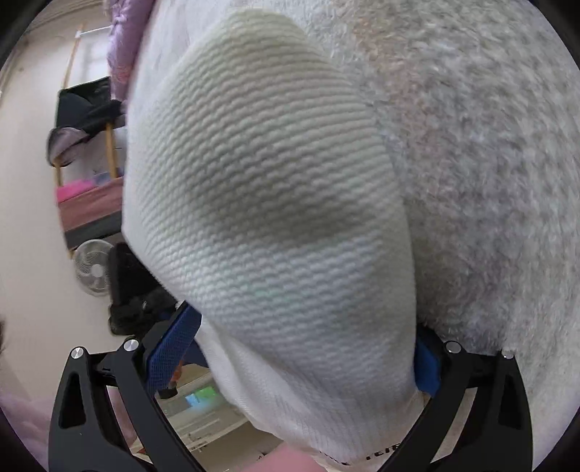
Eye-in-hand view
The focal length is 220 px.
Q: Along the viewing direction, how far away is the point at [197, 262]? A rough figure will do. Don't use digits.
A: sixty-one millimetres
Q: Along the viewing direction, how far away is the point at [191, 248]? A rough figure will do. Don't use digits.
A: sixty millimetres
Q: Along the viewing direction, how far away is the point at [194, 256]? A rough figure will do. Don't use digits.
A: sixty millimetres
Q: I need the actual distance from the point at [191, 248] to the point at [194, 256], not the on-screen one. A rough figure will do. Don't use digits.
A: two millimetres
